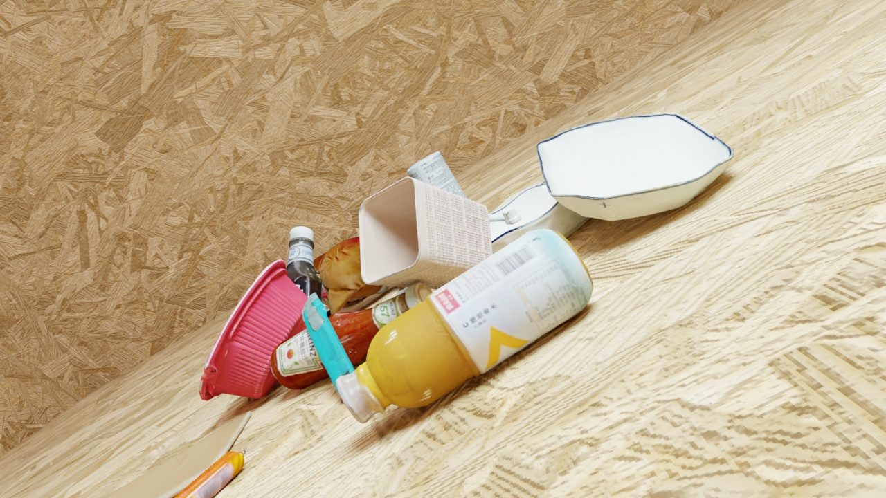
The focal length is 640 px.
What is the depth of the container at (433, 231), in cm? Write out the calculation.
Endpoints: (358, 231), (490, 231)
True size ≈ 13.3 cm
Size in the image = 490 − 358 = 132 px
Depth = focal length × true size ÷ size in the image = 640 × 13.3 ÷ 132 = 64.5 cm
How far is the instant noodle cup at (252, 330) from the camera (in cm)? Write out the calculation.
Endpoints: (280, 260), (208, 400)
True size ≈ 19.4 cm
Size in the image = √((280 − 208)² + (400 − 260)²) = 157 px
Depth = focal length × true size ÷ size in the image = 640 × 19.4 ÷ 157 = 79.1 cm
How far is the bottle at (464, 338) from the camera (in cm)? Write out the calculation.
Endpoints: (343, 404), (578, 254)
True size ≈ 19.8 cm
Size in the image = √((578 − 343)² + (404 − 254)²) = 279 px
Depth = focal length × true size ÷ size in the image = 640 × 19.8 ÷ 279 = 45.4 cm
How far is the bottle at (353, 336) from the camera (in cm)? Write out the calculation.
Endpoints: (270, 364), (431, 292)
True size ≈ 18.4 cm
Size in the image = √((431 − 270)² + (364 − 292)²) = 176 px
Depth = focal length × true size ÷ size in the image = 640 × 18.4 ÷ 176 = 66.9 cm
